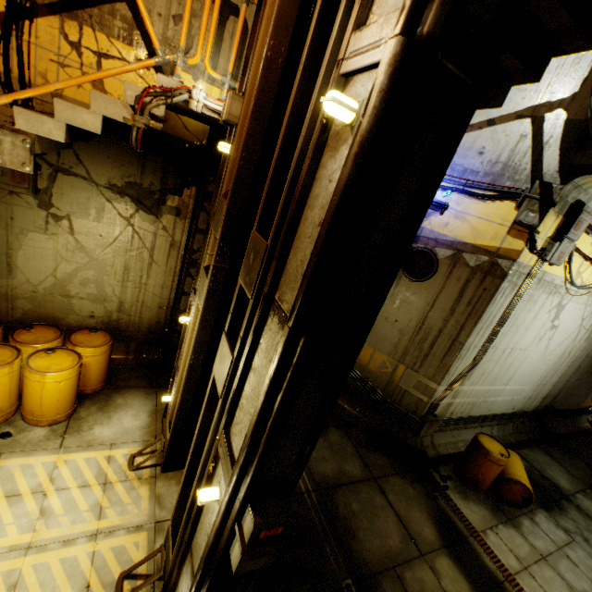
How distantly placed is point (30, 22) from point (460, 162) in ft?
26.0

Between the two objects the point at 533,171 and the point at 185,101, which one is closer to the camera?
the point at 185,101

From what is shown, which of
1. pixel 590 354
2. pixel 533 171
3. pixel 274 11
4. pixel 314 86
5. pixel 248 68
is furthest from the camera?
pixel 590 354

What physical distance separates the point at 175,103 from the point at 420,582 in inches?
336

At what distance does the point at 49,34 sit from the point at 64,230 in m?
3.16

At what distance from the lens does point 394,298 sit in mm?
7473

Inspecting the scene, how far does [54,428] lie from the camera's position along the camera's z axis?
5324 mm

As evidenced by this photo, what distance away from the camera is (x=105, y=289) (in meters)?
6.66

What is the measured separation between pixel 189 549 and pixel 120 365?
5142 millimetres

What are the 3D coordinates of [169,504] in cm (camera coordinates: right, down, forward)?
(-206, 340, 483)

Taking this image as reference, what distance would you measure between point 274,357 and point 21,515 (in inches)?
197

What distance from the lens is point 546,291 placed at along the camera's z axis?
7.13 m

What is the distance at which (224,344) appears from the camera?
283cm

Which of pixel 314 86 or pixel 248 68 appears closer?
pixel 314 86

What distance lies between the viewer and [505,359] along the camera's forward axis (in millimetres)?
7898

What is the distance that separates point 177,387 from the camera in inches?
200

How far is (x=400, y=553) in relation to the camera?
5.34 meters

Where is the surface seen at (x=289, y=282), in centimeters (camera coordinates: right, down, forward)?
(-5, -9, 202)

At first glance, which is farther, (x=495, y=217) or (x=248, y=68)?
(x=495, y=217)

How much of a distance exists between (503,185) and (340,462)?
6901 mm

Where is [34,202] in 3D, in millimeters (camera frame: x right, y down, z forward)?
(-4876, -1752, 5523)

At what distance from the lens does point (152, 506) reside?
4.72m

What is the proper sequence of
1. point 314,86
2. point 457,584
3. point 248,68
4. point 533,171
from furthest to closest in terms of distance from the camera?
point 533,171 → point 457,584 → point 248,68 → point 314,86
